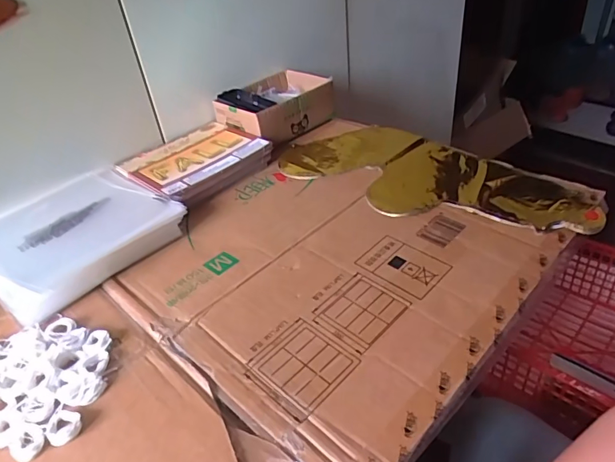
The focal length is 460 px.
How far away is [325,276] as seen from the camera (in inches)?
20.38

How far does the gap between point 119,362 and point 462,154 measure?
572 mm

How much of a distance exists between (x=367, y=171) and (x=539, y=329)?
1.743 feet

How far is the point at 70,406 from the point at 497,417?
559 mm

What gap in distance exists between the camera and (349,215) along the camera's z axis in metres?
0.612

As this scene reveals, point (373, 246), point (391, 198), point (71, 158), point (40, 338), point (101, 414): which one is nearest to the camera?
point (101, 414)

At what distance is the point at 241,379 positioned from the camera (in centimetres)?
42.0

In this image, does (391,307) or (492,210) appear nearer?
(391,307)

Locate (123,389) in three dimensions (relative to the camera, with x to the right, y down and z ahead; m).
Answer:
(-0.170, 0.146, 0.421)

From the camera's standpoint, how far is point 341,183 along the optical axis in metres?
0.682

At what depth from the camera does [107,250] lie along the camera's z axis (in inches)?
23.03

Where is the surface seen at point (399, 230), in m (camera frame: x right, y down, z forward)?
(0.117, -0.001, 0.580)

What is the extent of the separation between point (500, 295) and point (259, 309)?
0.255 metres

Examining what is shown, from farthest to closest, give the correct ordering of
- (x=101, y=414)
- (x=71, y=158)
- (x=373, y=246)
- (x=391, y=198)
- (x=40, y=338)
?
1. (x=71, y=158)
2. (x=391, y=198)
3. (x=373, y=246)
4. (x=40, y=338)
5. (x=101, y=414)

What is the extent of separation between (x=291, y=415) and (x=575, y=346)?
2.460 feet

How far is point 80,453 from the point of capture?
37.5 cm

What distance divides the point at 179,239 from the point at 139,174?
0.163 metres

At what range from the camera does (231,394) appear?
1.351 feet

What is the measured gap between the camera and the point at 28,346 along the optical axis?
46.4 centimetres

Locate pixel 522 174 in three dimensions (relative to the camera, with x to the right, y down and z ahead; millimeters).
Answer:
(313, -82, 664)

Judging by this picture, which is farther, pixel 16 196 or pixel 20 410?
pixel 16 196

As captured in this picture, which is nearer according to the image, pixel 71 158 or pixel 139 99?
pixel 139 99

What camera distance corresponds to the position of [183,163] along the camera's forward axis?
0.720m
